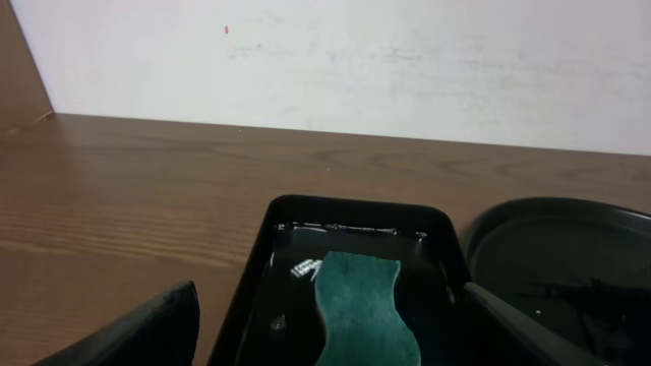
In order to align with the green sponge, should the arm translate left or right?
Right, that's it.

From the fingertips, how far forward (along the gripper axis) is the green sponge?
About 89 millimeters.

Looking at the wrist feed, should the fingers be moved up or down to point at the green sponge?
Down.

